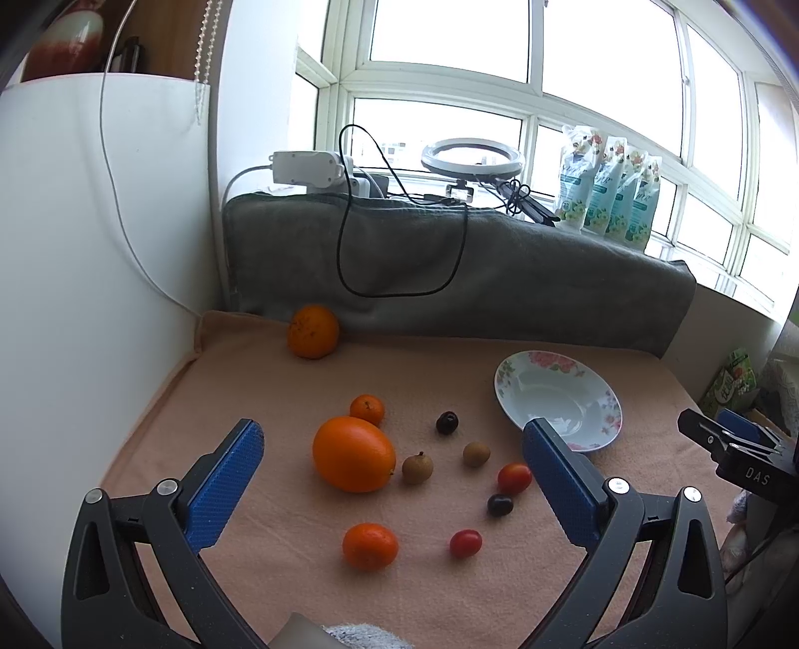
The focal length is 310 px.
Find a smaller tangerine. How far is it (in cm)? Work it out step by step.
Position in the image: (364, 406)
Endpoints: (352, 402), (384, 414)
Size in pixels = sqrt((384 - 352)^2 + (414 - 402)^2) = 34 px
Actual size ≈ 3.6 cm
Distance = focal length * actual size / size in pixels = 310 * 3.6 / 34 = 32.8 cm
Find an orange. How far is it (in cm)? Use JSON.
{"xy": [353, 456], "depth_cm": 23.2}
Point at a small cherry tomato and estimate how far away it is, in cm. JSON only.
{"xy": [514, 479], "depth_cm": 24.3}
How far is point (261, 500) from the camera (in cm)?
22.4
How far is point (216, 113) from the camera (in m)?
0.297
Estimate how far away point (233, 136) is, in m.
0.358
